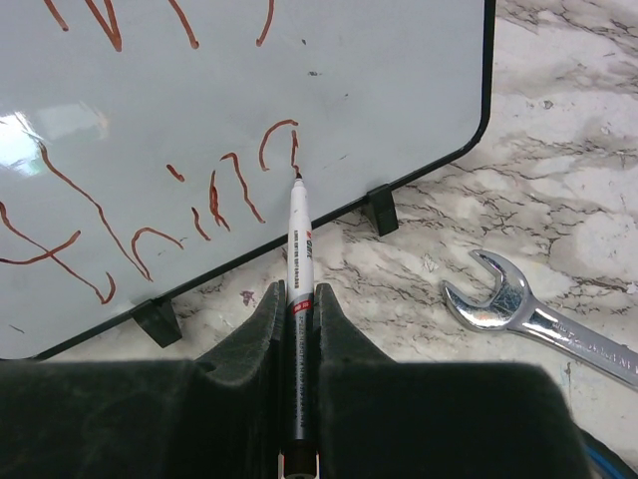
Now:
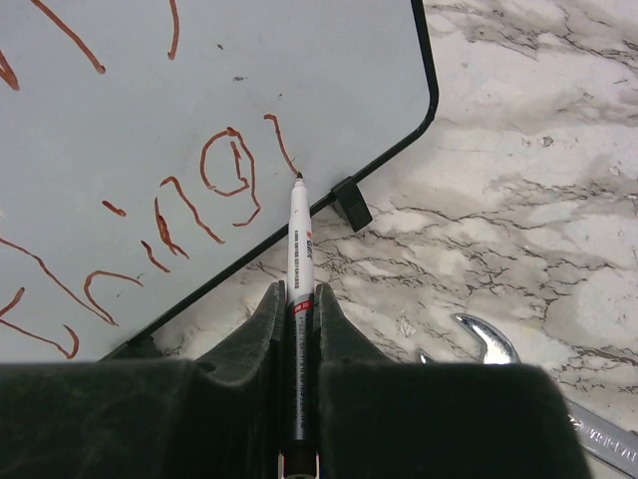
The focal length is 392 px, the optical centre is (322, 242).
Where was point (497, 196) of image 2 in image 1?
[506, 150]
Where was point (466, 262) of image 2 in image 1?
[480, 207]
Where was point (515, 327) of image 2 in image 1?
[524, 262]
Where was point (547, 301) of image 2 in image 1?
[551, 240]
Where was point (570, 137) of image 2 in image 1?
[567, 101]
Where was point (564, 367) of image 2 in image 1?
[566, 295]
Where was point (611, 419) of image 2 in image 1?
[605, 336]
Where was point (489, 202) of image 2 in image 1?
[499, 156]
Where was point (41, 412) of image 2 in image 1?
on the gripper
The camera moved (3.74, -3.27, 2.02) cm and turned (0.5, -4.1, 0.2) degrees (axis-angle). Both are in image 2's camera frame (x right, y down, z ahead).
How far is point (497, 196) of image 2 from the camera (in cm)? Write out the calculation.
Same point in image 1: (506, 150)
Lens distortion: small
With the camera's turn undone = (506, 150) rotated by (-0.5, 4.1, -0.2) degrees = (541, 150)
Shift in y = 150 − 196 = -46 px
Pixels from centre = 150 − 242 = -92 px
Depth = (focal length × move down − pixels from centre × move ahead) ÷ shift = (392 × (-3.27) − (-92) × 2.02) ÷ (-46) = (-1281.84 − (-185.84)) ÷ (-46) = -1096 ÷ (-46) = 23.8 cm
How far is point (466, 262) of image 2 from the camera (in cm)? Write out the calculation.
Same point in image 1: (480, 207)
Lens distortion: small
With the camera's turn undone = (480, 207) rotated by (-0.5, 4.1, -0.2) degrees = (513, 209)
Shift in y = 209 − 262 = -53 px
Pixels from centre = 209 − 242 = -33 px
Depth = (focal length × move down − pixels from centre × move ahead) ÷ shift = (392 × (-3.27) − (-33) × 2.02) ÷ (-53) = (-1281.84 − (-66.66)) ÷ (-53) = -1215.18 ÷ (-53) = 22.9 cm
